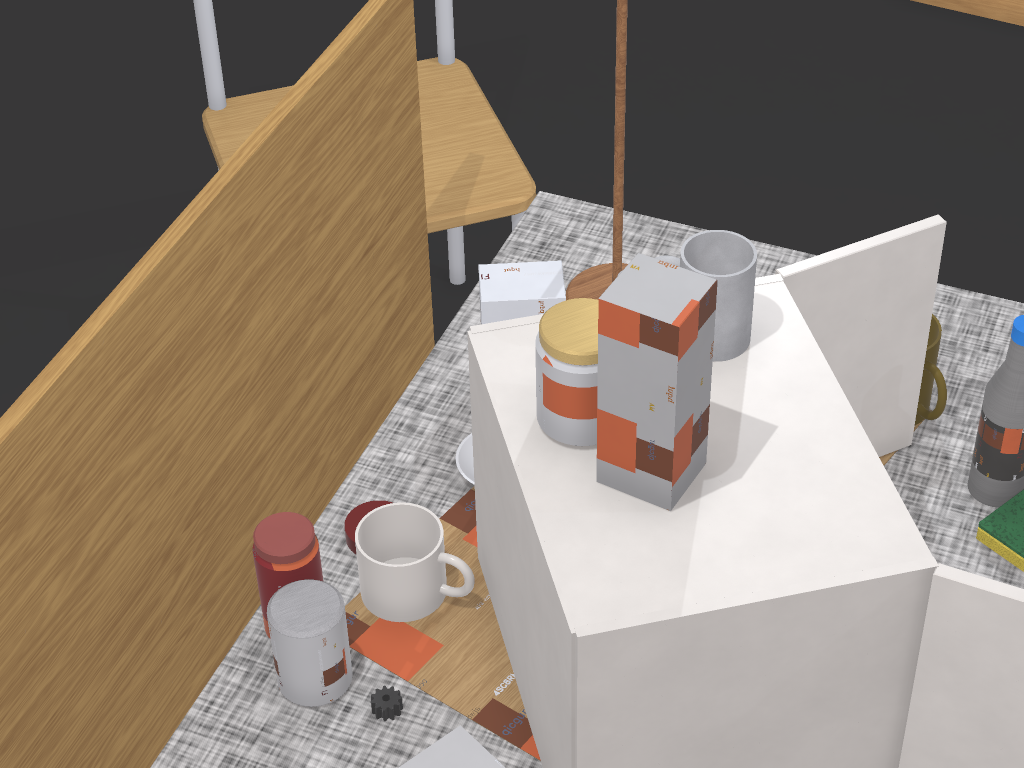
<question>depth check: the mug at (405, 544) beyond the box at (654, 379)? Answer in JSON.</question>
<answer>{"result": true}</answer>
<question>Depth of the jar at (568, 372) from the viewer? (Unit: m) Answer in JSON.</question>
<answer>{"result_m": 1.69}</answer>
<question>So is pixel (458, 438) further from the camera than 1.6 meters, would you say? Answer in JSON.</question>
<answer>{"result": true}</answer>
